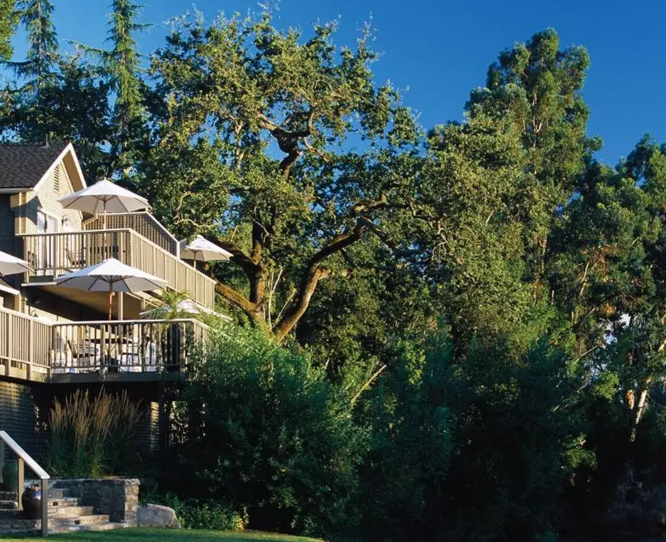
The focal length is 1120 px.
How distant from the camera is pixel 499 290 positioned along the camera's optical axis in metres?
33.8

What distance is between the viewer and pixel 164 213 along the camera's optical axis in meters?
32.6

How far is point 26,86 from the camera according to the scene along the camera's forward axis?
54.5 metres

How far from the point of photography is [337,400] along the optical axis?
2169 centimetres

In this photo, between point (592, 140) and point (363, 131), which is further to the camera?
point (592, 140)

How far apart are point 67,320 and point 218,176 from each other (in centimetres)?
586

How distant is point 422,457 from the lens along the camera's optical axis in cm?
2507

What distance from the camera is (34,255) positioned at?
96.1 ft

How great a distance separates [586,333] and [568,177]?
28.8 ft

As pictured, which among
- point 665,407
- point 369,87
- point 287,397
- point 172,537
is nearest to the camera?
point 172,537

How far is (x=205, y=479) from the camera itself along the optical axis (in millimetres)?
21201

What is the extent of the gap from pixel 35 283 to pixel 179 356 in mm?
5983

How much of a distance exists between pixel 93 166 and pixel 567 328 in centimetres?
2221

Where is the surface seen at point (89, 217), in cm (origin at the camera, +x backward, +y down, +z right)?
(-3419, -164, -752)

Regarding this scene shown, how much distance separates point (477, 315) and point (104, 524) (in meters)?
18.9

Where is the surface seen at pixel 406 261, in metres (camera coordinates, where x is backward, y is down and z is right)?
(-34.98, -0.29, 2.29)

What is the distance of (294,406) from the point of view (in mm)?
21203

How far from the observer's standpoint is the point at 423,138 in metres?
34.3

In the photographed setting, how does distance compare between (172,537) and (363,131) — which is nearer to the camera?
(172,537)

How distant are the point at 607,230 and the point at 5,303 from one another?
33596mm

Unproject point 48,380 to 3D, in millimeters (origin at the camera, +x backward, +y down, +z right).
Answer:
(-24607, 2416, -6311)

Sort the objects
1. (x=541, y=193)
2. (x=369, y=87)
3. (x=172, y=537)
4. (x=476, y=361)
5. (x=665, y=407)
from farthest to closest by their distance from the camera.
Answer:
(x=665, y=407)
(x=541, y=193)
(x=369, y=87)
(x=476, y=361)
(x=172, y=537)

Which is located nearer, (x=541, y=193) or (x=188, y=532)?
(x=188, y=532)
